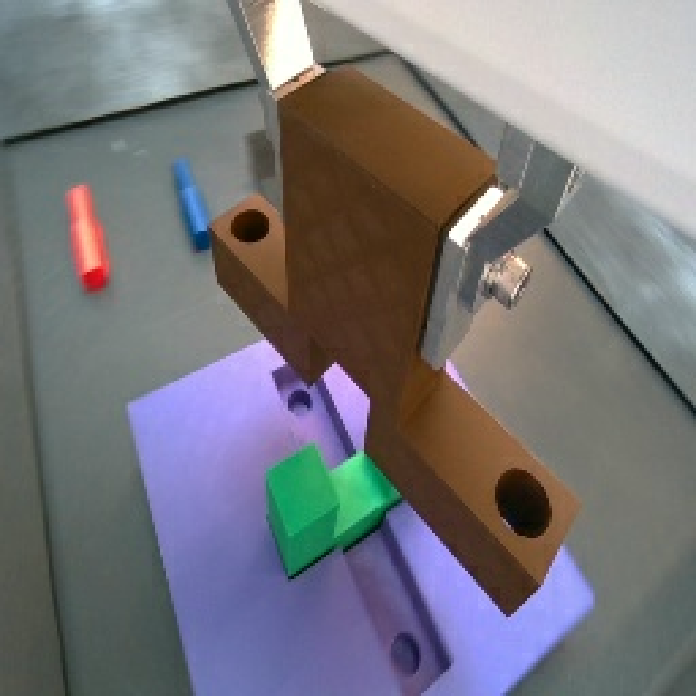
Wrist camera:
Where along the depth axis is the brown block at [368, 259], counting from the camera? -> The brown block at [368, 259] sits about 131 mm away.
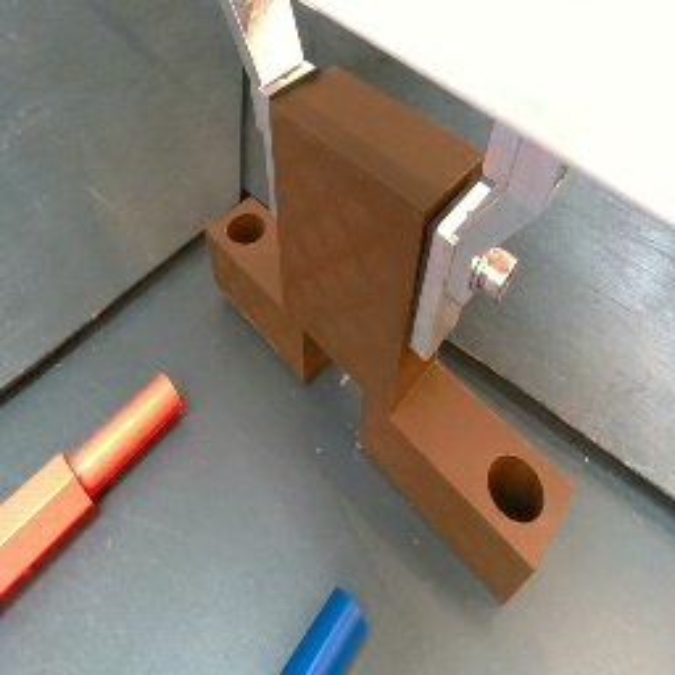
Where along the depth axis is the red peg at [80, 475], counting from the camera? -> The red peg at [80, 475] sits about 162 mm away.
